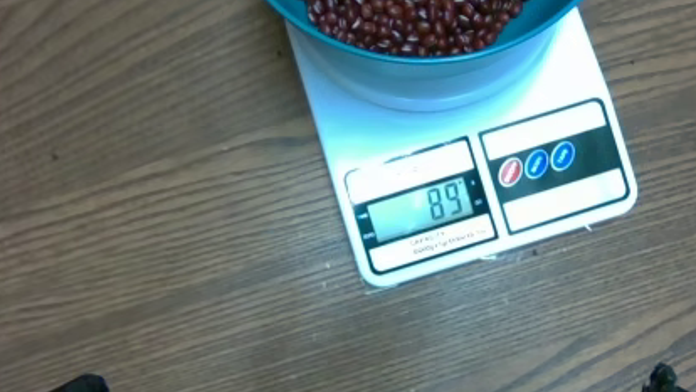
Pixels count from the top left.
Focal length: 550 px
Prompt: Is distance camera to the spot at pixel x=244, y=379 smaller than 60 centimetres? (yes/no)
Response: yes

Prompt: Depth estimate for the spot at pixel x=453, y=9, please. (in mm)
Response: 256 millimetres

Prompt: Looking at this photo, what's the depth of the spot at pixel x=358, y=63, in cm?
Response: 24 centimetres

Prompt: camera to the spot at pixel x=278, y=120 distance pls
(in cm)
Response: 31 centimetres

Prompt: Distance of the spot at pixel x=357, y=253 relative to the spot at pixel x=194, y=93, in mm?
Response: 133 millimetres

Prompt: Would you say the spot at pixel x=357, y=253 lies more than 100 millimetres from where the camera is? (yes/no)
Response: yes

